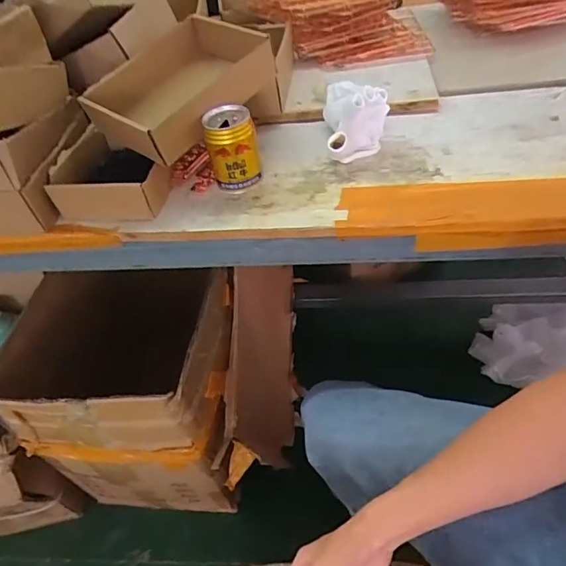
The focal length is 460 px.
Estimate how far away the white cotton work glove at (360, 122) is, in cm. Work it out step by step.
Opposite edges: (347, 81), (347, 163)
Actual size ≈ 11.2 cm
Apparent size = 163 - 81 = 82 px
Depth = focal length · actual size / apparent size = 460 · 11.2 / 82 = 62.8 cm
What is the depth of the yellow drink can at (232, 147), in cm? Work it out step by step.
Opposite edges: (224, 105), (241, 190)
Actual size ≈ 11.2 cm
Apparent size = √((241 - 224)² + (190 - 105)²) = 87 px
Depth = focal length · actual size / apparent size = 460 · 11.2 / 87 = 59.2 cm
